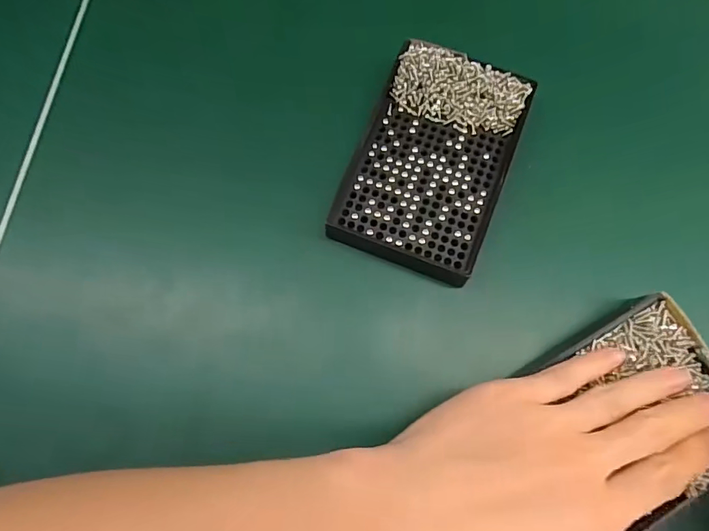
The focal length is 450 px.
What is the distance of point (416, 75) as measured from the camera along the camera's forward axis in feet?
0.92

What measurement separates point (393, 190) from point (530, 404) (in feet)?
0.45

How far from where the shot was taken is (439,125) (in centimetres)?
28.0

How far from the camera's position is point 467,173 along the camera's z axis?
272 mm

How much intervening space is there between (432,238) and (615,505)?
15.1cm

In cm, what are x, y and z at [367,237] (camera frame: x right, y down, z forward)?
(0.8, -1.6, 26.5)

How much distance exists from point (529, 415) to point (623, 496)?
0.05 metres

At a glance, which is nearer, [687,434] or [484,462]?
[484,462]

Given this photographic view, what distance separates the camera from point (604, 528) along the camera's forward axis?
180 mm

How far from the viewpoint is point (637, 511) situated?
0.606 ft

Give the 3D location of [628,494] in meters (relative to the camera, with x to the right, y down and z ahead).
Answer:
(0.114, 0.095, 0.186)

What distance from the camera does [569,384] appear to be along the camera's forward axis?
0.21 m

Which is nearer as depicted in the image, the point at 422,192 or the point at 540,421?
the point at 540,421

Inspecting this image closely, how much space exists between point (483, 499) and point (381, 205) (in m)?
0.16

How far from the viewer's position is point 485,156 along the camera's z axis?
0.28m

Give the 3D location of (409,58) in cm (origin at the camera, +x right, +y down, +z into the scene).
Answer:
(3.4, -12.9, 28.0)

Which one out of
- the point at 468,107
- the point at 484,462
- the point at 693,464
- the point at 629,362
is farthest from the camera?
the point at 468,107

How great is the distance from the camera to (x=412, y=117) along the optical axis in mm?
283

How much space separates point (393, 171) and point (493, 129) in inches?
2.67

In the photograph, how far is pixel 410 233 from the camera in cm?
26.2

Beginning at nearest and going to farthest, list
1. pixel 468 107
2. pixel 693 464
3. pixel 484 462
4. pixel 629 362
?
pixel 484 462 < pixel 693 464 < pixel 629 362 < pixel 468 107

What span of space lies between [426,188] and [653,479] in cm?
17.9

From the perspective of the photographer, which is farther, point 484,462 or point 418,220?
point 418,220
